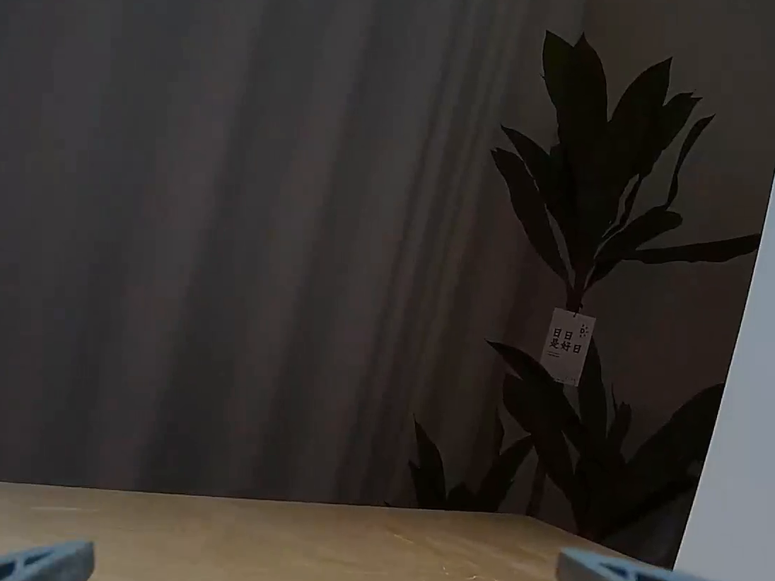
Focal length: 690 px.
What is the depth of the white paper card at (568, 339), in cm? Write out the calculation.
Physical span ≈ 12.6 cm
Edge pixels: (557, 380), (576, 312)
Span in the image = sqrt((576 - 557)^2 + (380 - 312)^2) = 71 px
Distance from the camera = focal length * physical span / span in the image = 690 * 12.6 / 71 = 122.5 cm
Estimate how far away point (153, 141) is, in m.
0.983
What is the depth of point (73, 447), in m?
0.998
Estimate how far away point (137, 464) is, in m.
1.035
